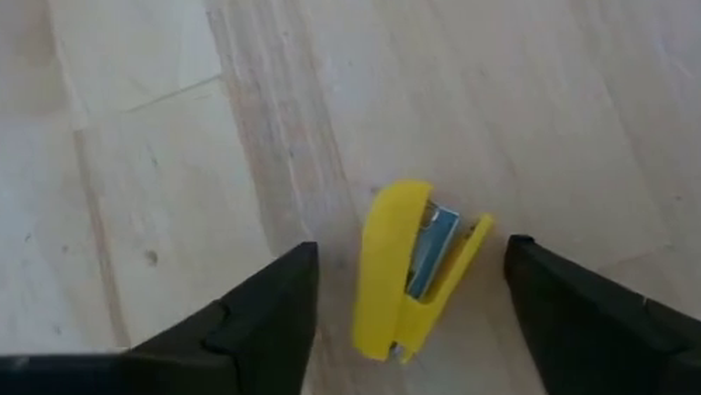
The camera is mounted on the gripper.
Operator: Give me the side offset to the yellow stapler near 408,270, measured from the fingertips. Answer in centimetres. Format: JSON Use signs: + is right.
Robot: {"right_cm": -0.3}
